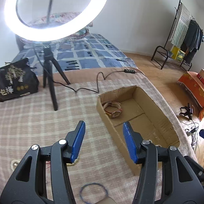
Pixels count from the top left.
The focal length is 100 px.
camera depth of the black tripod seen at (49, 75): 24.7 cm
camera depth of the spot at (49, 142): 22.4 cm
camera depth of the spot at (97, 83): 40.3 cm
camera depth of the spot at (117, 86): 40.5 cm
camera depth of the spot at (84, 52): 64.0 cm
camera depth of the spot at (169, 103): 89.8 cm
